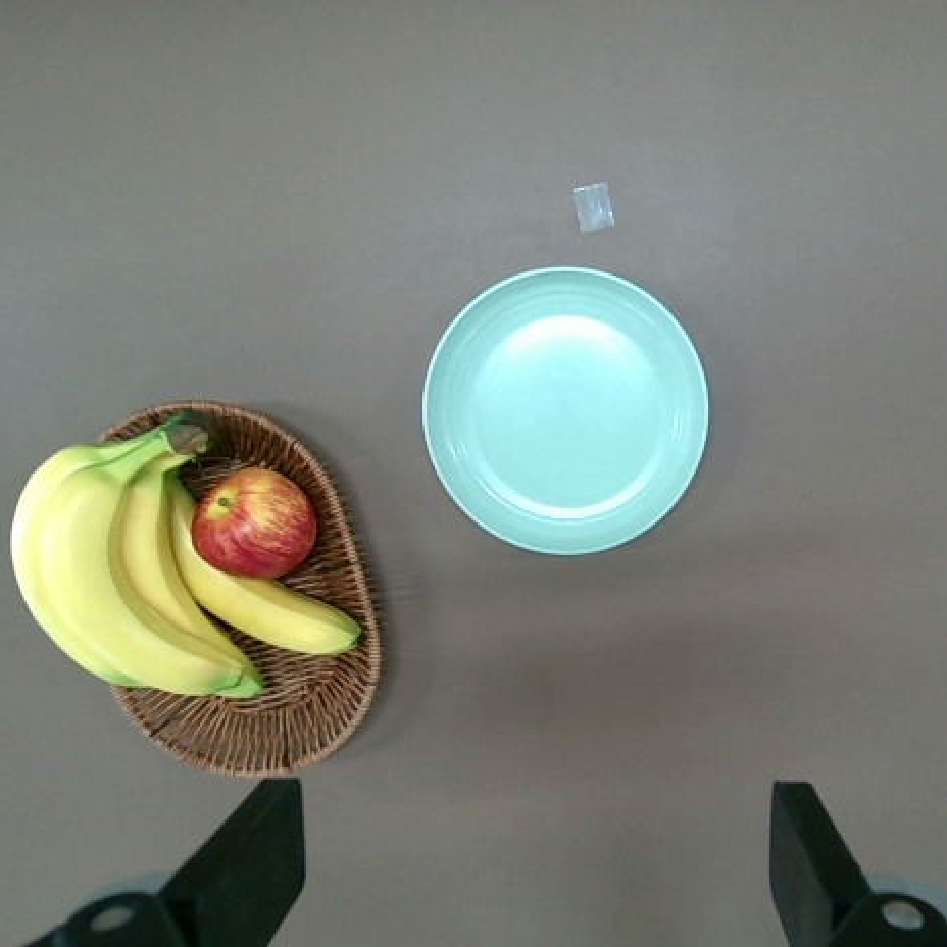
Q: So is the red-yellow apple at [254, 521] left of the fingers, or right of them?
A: left
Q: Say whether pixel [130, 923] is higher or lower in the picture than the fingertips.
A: lower
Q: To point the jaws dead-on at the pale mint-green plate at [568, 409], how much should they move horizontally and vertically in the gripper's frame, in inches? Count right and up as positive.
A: -0.2, 3.6
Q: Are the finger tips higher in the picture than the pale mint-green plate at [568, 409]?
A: no
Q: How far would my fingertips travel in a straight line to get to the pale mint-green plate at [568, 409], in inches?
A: 16.5
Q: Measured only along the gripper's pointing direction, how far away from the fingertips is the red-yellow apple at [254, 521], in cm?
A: 35.5
